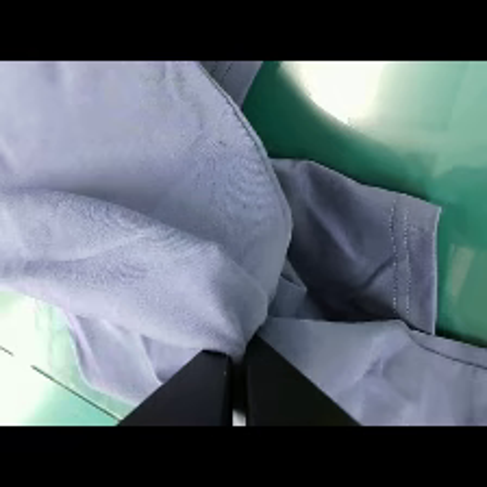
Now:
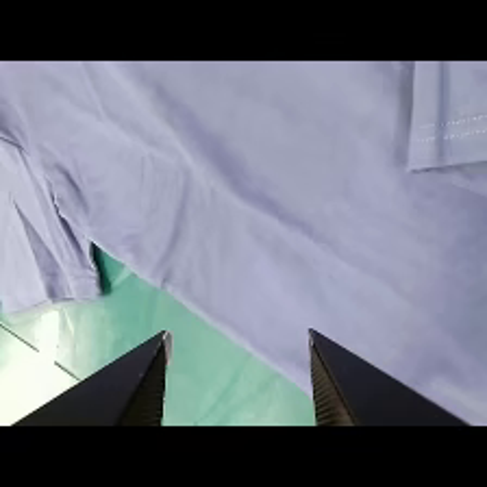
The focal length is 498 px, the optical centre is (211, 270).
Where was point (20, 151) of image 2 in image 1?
out of view
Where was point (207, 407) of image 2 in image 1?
hidden
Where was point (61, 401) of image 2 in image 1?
on the gripper
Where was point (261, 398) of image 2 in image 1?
hidden
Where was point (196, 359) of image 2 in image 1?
hidden
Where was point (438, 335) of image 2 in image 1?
out of view
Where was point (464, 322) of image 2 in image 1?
out of view
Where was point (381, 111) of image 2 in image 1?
out of view
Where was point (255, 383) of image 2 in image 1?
hidden
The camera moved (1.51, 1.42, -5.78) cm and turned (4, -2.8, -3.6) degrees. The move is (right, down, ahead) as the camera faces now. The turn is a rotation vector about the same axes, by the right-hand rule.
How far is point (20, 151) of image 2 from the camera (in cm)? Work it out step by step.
Same point in image 1: out of view, so can't triangulate
Estimated depth ≈ 48.4 cm
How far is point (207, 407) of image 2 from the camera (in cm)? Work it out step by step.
Same point in image 1: hidden, so can't triangulate
Estimated depth ≈ 41.1 cm
